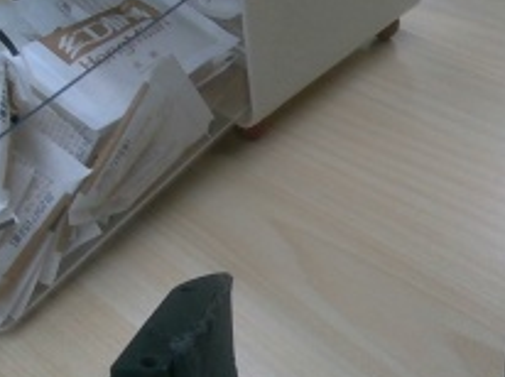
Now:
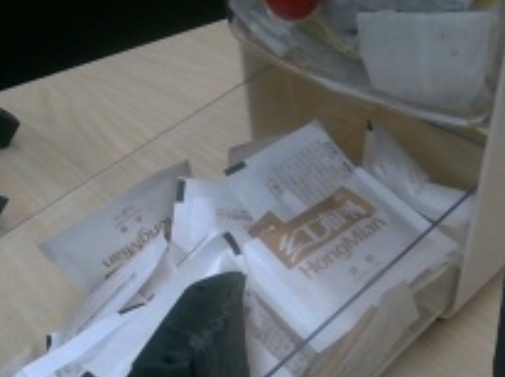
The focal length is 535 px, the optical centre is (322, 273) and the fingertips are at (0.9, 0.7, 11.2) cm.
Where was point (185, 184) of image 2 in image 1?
out of view
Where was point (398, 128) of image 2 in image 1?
out of view
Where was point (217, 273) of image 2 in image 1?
out of view
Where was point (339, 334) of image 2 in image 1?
[118, 113]
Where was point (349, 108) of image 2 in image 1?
out of view
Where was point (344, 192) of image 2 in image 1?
[130, 0]
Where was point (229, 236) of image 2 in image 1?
[3, 37]
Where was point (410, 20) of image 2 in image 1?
out of view
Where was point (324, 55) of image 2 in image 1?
out of view
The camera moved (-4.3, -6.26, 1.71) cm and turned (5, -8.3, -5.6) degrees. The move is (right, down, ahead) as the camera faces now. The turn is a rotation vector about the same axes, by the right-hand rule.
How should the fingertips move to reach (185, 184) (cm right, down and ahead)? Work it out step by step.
Same point in image 1: out of view, so can't triangulate
Depth ≈ 22.3 cm
Right of the camera = (x − centre x) × depth ÷ focal length = (185 − 322) × 22.3 ÷ 535 = -5.7 cm
Down from the camera = (y − centre y) × depth ÷ focal length = (184 − 273) × 22.3 ÷ 535 = -3.7 cm
From the fingertips = (right, down, depth) − fingertips = (-5.7, -3.7, 22.3) − (0.9, 0.7, 11.2) = (-6.6, -4.4, 11.1) cm
Would the fingertips close on that exact spot? no
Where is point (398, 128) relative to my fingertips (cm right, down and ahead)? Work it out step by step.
Same point in image 1: out of view, so can't triangulate
Depth ≈ 21.3 cm
Right of the camera = (x − centre x) × depth ÷ focal length = (398 − 322) × 21.3 ÷ 535 = 3.0 cm
Down from the camera = (y − centre y) × depth ÷ focal length = (128 − 273) × 21.3 ÷ 535 = -5.8 cm
From the fingertips = (right, down, depth) − fingertips = (3.0, -5.8, 21.3) − (0.9, 0.7, 11.2) = (2.1, -6.5, 10.1) cm
Would the fingertips close on that exact spot? no
